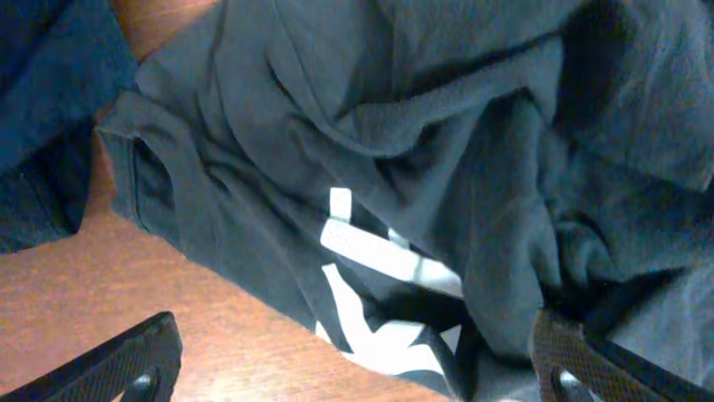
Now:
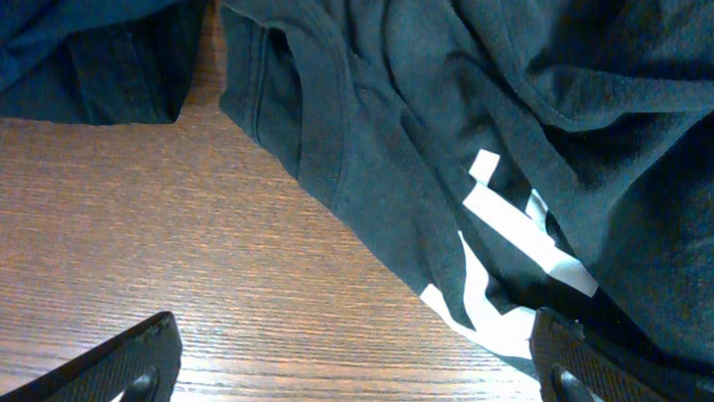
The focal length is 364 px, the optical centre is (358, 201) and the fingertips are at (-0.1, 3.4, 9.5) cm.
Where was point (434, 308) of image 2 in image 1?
[328, 341]
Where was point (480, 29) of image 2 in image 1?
[292, 94]
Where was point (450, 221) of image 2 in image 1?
[313, 260]
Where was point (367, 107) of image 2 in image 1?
[221, 181]
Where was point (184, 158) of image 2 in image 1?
[99, 259]
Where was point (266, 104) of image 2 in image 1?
[143, 199]
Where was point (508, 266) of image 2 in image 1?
[379, 288]
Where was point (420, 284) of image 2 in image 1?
[310, 322]
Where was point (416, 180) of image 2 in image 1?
[275, 232]
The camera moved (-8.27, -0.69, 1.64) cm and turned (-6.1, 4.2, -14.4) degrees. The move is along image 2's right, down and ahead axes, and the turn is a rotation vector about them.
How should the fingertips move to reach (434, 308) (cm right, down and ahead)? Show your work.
Match in image 1: (328, 341)
Lens distortion: small
With the camera's turn undone = (328, 341) rotated by (6.1, -4.2, 14.4) degrees = (274, 285)
Parallax in x = 274 - 434 = -160 px
Pixels from centre = 274 - 358 = -84 px
Depth = (focal length × move right - pixels from centre × move ahead) / parallax = (364 × (-8.27) - (-84) × 1.64) / (-160) = (-3010.28 - (-137.76)) / (-160) = -2872.52 / (-160) = 18.0 cm
Right of the camera = (x - centre x) × depth / focal length = (434 - 358) × 18.0 / 364 = 3.8 cm
Down from the camera = (y - centre y) × depth / focal length = (308 - 201) × 18.0 / 364 = 5.3 cm
From the fingertips = (right, down, depth) - fingertips = (3.8, 5.3, 18.0) - (-0.1, 3.4, 9.5) = (3.9, 1.9, 8.5) cm
Would the fingertips close on that exact spot? no
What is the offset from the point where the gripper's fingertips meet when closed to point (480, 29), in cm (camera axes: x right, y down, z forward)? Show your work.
Match in image 1: (292, 94)
Lens distortion: small
With the camera's turn undone = (292, 94) rotated by (6.1, -4.2, 14.4) degrees = (297, 31)
Parallax in x = 297 - 480 = -183 px
Pixels from centre = 297 - 358 = -61 px
Depth = (focal length × move right - pixels from centre × move ahead) / parallax = (364 × (-8.27) - (-61) × 1.64) / (-183) = (-3010.28 - (-100.04)) / (-183) = -2910.24 / (-183) = 15.9 cm
Right of the camera = (x - centre x) × depth / focal length = (480 - 358) × 15.9 / 364 = 5.3 cm
Down from the camera = (y - centre y) × depth / focal length = (29 - 201) × 15.9 / 364 = -7.5 cm
From the fingertips = (right, down, depth) - fingertips = (5.3, -7.5, 15.9) - (-0.1, 3.4, 9.5) = (5.4, -10.9, 6.4) cm
Would the fingertips close on that exact spot? no
